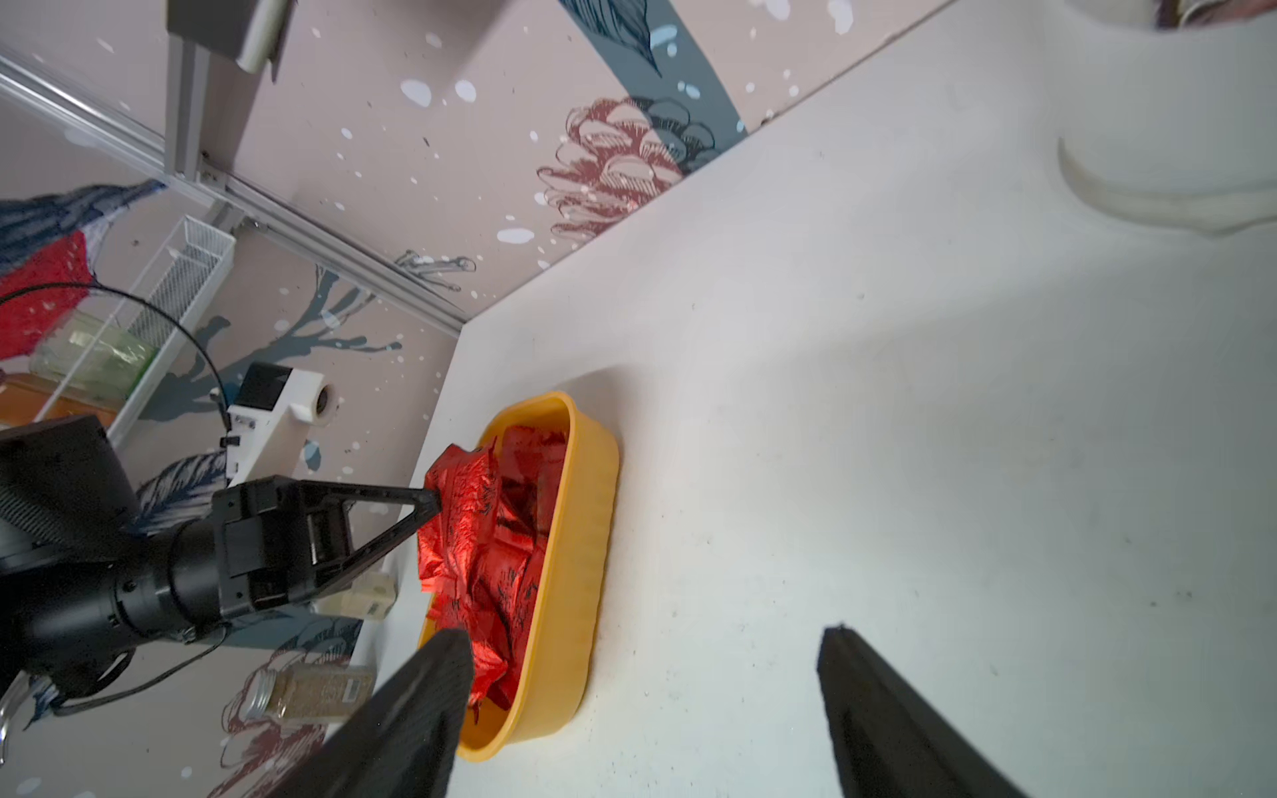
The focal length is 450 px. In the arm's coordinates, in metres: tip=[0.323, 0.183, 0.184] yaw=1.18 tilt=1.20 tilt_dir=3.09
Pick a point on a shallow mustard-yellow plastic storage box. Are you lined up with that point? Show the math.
Shallow mustard-yellow plastic storage box: pixel (561, 638)
Spot straight below the gripper: (893, 693)
Gap right in the picture ≈ -0.189 m
Gap up in the picture ≈ 0.034 m
Picture right, in the arm's axes = (cos(yaw), sin(yaw)) = (cos(1.18), sin(1.18)) = (0.381, 0.925)
Picture up, in the arm's axes = (-sin(yaw), cos(yaw)) = (-0.925, 0.381)
Move = gap right × picture right + gap up × picture up = -0.189 × (0.381, 0.925) + 0.034 × (-0.925, 0.381) = (-0.103, -0.162) m
Goal = tip + move = (0.323, 0.183) + (-0.103, -0.162) = (0.220, 0.021) m
Length of the move = √((-0.103)² + (-0.162)²) = 0.192 m
Lined up (within 0.02 m)? 0.192 ≥ 0.02, so no
